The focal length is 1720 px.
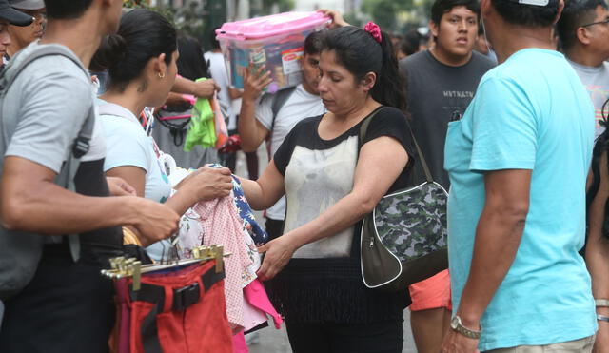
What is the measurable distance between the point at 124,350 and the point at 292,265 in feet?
7.61

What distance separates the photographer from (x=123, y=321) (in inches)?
196

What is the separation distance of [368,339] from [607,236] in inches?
45.6

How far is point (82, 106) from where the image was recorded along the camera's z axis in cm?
460

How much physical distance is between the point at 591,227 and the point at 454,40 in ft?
14.7

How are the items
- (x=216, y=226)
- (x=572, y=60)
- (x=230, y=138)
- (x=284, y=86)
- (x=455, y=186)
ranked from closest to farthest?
1. (x=455, y=186)
2. (x=216, y=226)
3. (x=572, y=60)
4. (x=284, y=86)
5. (x=230, y=138)

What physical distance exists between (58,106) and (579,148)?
5.61ft

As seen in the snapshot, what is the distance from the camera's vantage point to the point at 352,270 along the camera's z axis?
7.06 metres

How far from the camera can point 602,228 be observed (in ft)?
21.5

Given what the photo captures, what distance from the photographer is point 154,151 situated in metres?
6.62

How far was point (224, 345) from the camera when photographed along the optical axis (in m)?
5.45

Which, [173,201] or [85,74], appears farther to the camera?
[173,201]

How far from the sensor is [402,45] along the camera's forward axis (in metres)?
24.3

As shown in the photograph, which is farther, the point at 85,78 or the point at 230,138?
the point at 230,138

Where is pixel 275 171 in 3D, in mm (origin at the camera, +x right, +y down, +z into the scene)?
(-133, -22, 7905)

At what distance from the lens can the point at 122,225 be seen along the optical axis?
4746 millimetres

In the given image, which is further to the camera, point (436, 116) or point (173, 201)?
point (436, 116)

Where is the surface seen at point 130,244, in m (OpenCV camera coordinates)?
(-0.53, 0.21, 5.25)

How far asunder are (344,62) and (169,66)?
121cm

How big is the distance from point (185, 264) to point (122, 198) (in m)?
0.46

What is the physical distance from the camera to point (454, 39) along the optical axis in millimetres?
11010

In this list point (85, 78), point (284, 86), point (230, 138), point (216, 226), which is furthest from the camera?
point (230, 138)

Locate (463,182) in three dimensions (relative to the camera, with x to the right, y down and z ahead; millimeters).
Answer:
(502, 18, 5429)
